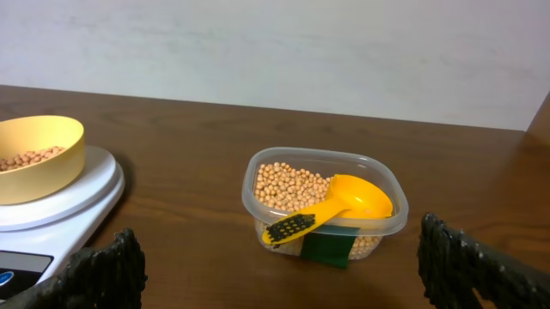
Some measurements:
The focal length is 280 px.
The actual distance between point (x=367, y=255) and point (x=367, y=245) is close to 2.4 centimeters.
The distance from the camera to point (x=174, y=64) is 57.7 centimeters.
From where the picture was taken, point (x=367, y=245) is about 27.0 centimeters away.
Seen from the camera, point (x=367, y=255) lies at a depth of 28.8 centimeters.
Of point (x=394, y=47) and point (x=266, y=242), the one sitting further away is point (x=394, y=47).
